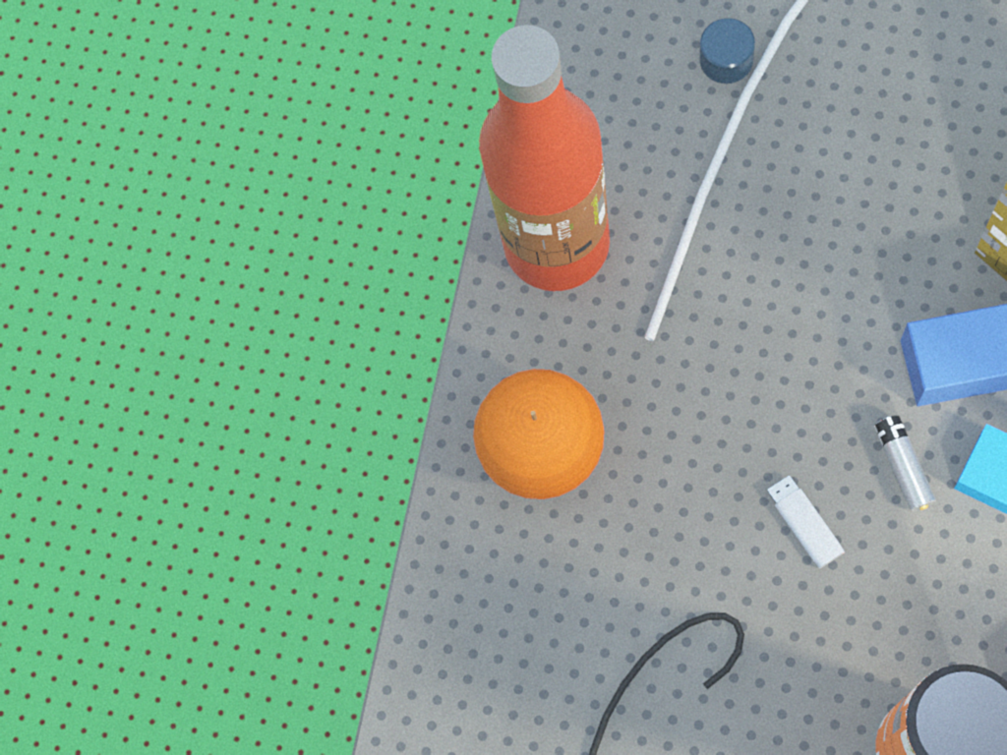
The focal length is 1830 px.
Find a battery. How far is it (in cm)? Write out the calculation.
Position in the image: (905, 463)
Edges: (885, 418), (924, 508)
Size in the image = √((924 − 885)² + (508 − 418)²) = 98 px
Actual size ≈ 5.2 cm
Distance from the camera = focal length × actual size ÷ size in the image = 1830 × 5.2 ÷ 98 = 97.1 cm
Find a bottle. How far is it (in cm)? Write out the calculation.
Position in the image: (544, 166)
Edges: (485, 171), (600, 144)
Size in the image = √((600 − 485)² + (171 − 144)²) = 118 px
Actual size ≈ 5.7 cm
Distance from the camera = focal length × actual size ÷ size in the image = 1830 × 5.7 ÷ 118 = 88.4 cm
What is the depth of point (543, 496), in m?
0.954
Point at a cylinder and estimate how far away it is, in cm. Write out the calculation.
Position in the image: (727, 50)
Edges: (725, 83), (729, 18)
Size in the image = √((729 − 725)² + (83 − 18)²) = 65 px
Actual size ≈ 3.6 cm
Distance from the camera = focal length × actual size ÷ size in the image = 1830 × 3.6 ÷ 65 = 101.4 cm
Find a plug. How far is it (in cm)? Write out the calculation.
Position in the image: (805, 522)
Edges: (778, 483), (831, 559)
Size in the image = √((831 − 778)² + (559 − 483)²) = 93 px
Actual size ≈ 4.9 cm
Distance from the camera = focal length × actual size ÷ size in the image = 1830 × 4.9 ÷ 93 = 96.4 cm
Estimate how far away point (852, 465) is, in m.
0.978
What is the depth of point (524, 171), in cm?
87.5
